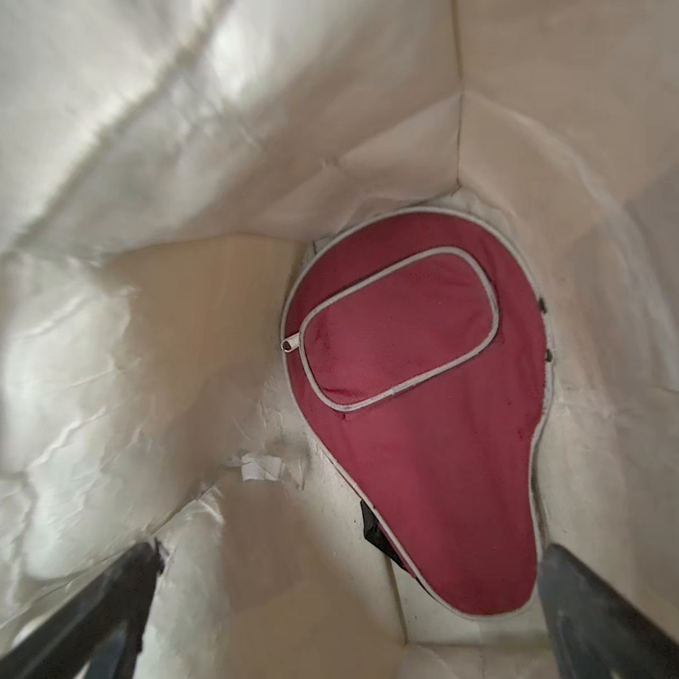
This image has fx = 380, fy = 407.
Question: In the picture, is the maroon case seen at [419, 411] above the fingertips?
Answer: Yes.

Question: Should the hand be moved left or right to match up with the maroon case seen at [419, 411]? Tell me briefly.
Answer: Looks like right.

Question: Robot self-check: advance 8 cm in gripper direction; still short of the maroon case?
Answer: Yes

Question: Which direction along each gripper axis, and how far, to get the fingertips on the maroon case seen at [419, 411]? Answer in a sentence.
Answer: Move the gripper 5.3 cm to the right, 8.0 cm down and 16.7 cm forward.

